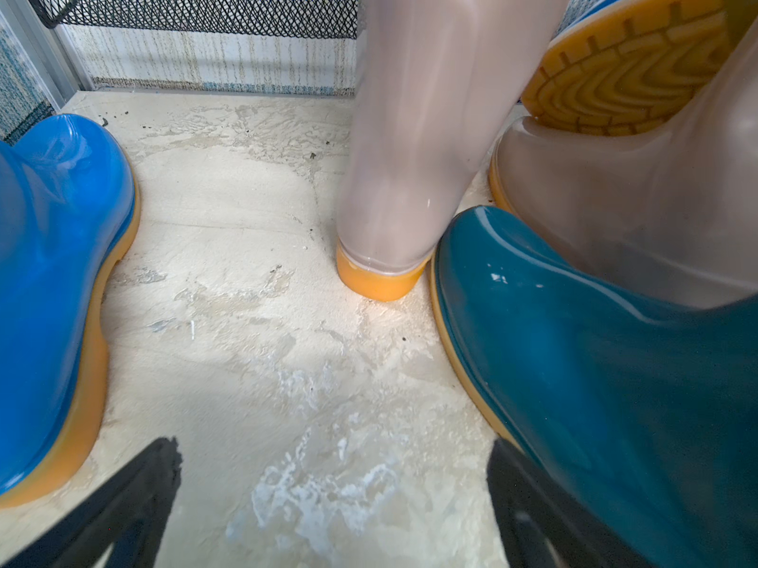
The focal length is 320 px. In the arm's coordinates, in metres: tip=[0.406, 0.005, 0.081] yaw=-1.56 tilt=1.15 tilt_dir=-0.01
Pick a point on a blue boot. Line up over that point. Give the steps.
Blue boot: at (15, 226)
Spot straight below the gripper: (328, 489)
Offset right in the image ~ -0.136 m
Offset up in the image ~ 0.080 m
Image right, in the arm's axes = (cos(yaw), sin(yaw)) = (cos(-1.56), sin(-1.56)) = (0.011, -1.000)
Image up, in the arm's axes = (-sin(yaw), cos(yaw)) = (1.000, 0.011)
Move = offset right * image right + offset up * image up = -0.136 * (0.011, -1.000) + 0.080 * (1.000, 0.011) = (0.079, 0.137) m
Goal = tip + move = (0.406, 0.005) + (0.079, 0.137) = (0.485, 0.142) m
Length of the move = sqrt(0.079**2 + 0.137**2) = 0.158 m
Lined up to begin with (within 0.02 m)? 0.158 >= 0.02, so no
